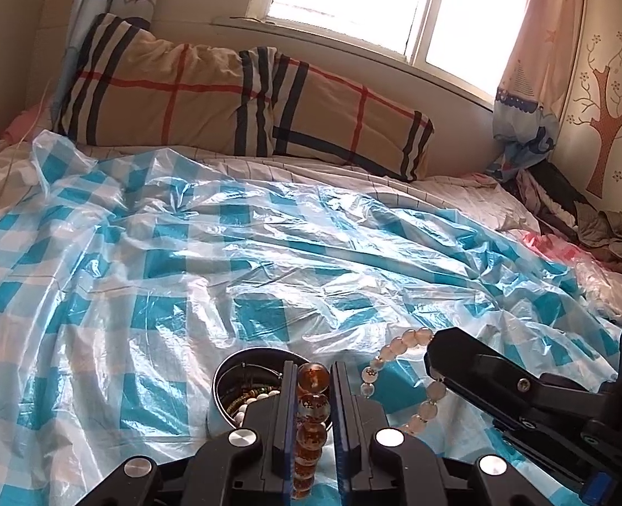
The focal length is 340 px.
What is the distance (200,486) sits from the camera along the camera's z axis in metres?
0.057

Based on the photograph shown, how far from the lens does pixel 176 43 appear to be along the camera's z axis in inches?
34.79

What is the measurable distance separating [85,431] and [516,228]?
119.4cm

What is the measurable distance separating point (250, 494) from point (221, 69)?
0.994 meters

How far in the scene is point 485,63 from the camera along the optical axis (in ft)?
4.112

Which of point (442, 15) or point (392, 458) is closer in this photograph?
point (392, 458)

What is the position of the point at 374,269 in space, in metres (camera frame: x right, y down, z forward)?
(0.098, 0.024, 0.521)

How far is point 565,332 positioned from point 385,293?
14.34 inches

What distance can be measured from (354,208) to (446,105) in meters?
0.787

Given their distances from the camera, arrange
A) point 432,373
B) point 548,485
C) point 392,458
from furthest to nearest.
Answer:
point 548,485
point 432,373
point 392,458

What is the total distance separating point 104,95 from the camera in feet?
2.366

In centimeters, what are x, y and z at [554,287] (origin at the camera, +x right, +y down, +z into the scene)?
(47.4, 5.5, 53.8)

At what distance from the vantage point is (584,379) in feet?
1.187

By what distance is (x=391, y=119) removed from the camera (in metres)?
1.067

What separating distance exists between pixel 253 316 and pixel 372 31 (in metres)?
1.352

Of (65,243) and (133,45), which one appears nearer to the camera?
(65,243)

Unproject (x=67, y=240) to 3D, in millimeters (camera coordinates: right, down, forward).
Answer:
(-332, -26, 379)

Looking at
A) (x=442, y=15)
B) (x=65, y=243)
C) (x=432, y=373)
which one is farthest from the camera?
(x=442, y=15)

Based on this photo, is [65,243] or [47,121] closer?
[65,243]

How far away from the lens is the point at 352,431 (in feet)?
0.259

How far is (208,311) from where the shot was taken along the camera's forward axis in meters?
0.347

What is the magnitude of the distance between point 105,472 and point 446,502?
0.733 ft

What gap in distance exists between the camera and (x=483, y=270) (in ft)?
2.128
